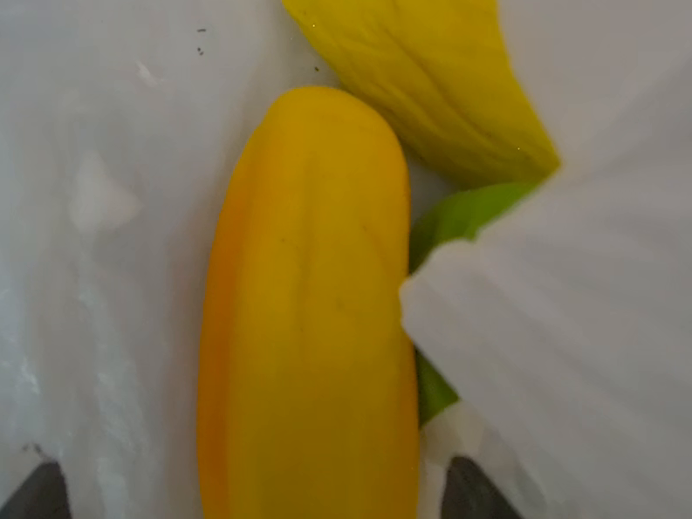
what is distance between the long orange-yellow fruit near (306, 355) and the spot at pixel (487, 508)
Give it in cm. Number only.
Answer:
5.6
what is distance between the spot at pixel (234, 71) and the spot at pixel (301, 378)
Give it in cm. Number only.
Answer:
9.0
what is distance between the spot at pixel (326, 64) and the spot at pixel (157, 459)
Give it in cm. Number only.
Answer:
11.6
what is distance between the spot at pixel (318, 121) and the spot at pixel (50, 447)
Give it in cm. Number only.
Answer:
10.3
Depth to the long orange-yellow fruit near (306, 355), please. Give it in cm. Number only.
Answer:
13.8
